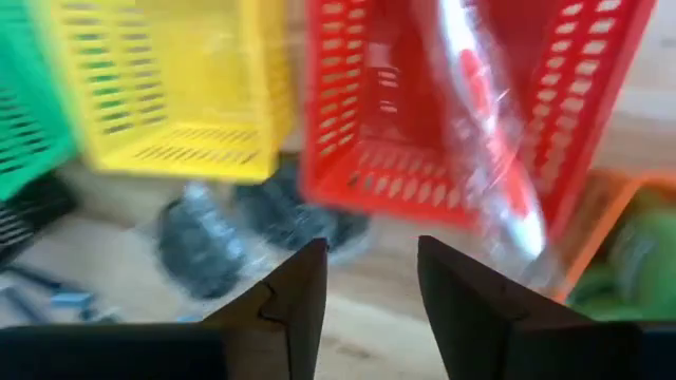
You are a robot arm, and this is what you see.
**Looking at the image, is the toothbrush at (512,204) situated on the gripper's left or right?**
right

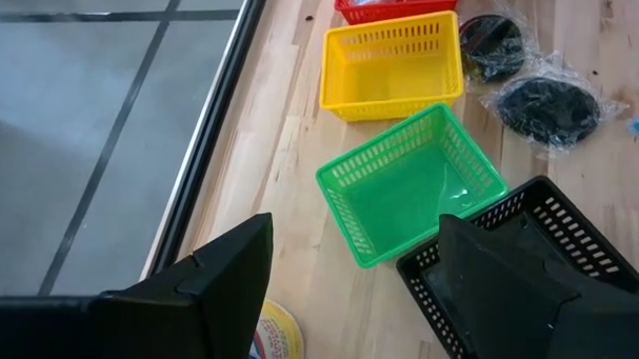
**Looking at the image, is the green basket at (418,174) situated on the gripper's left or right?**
right

